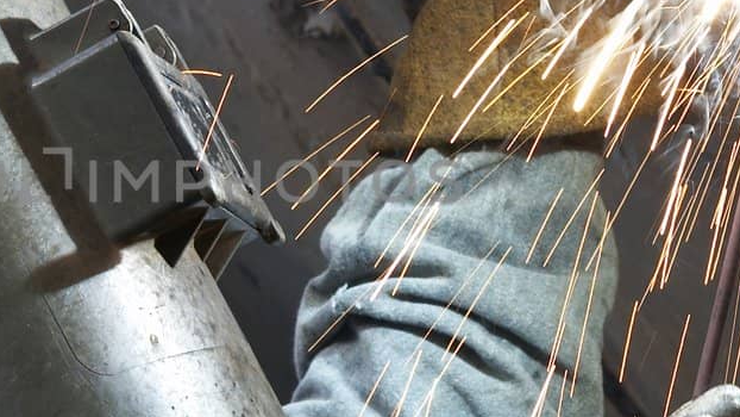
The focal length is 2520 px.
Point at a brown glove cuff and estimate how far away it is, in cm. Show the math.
Pixel: (501, 62)
Endpoints: (406, 43), (660, 97)
Span in the image = sqrt((660 - 406)^2 + (97 - 43)^2) = 260 px
Physical span: about 10.6 cm
Distance from the camera = focal length * physical span / span in the image = 2520 * 10.6 / 260 = 102.7 cm
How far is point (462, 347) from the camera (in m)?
1.041
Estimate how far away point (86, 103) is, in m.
0.952
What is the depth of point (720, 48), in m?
1.010
